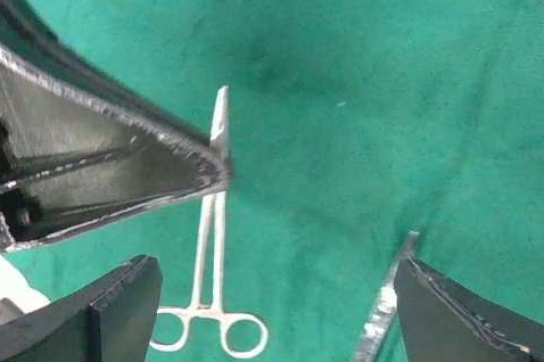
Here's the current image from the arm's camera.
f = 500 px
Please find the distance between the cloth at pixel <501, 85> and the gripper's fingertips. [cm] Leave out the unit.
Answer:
13.1
